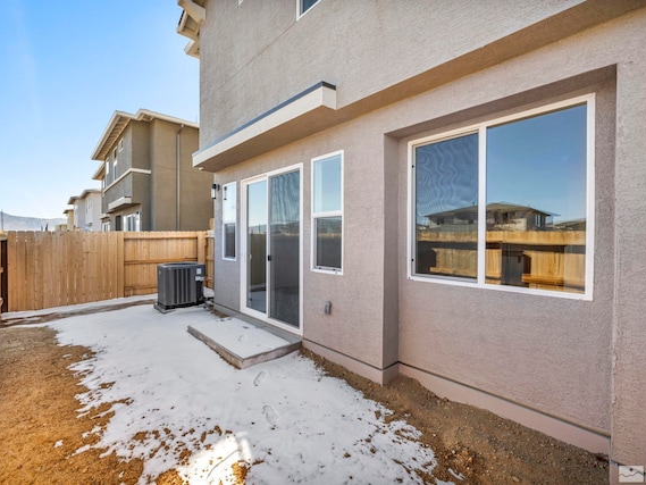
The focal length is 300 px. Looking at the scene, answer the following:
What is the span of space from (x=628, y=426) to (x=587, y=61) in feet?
7.87

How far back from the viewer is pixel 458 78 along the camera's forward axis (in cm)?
267

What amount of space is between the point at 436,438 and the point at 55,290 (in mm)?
8946

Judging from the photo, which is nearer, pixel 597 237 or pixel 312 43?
pixel 597 237

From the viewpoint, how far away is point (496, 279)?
267 centimetres

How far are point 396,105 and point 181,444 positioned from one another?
3.70 metres

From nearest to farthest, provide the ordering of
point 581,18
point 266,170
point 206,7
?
point 581,18 → point 266,170 → point 206,7

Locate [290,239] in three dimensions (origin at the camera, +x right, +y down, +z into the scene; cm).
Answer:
(-52, -5, 467)

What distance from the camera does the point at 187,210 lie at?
12.1 m

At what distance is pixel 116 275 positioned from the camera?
8.19 meters

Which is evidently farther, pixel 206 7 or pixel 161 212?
pixel 161 212

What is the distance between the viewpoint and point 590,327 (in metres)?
2.18

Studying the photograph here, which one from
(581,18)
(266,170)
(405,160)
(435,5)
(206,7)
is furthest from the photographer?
(206,7)

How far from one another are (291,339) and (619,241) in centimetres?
375

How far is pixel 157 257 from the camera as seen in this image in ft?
29.5

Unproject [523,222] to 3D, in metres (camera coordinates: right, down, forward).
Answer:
(1.74, -0.18, 2.55)

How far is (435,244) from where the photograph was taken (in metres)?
3.14

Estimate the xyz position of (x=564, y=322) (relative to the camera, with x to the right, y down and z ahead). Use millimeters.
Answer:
(1876, 617, 2289)

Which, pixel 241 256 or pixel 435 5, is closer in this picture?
pixel 435 5

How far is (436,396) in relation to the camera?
3043 millimetres

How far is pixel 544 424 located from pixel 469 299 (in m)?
1.10

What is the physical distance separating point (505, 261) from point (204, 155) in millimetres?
5268

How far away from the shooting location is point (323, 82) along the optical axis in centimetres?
334
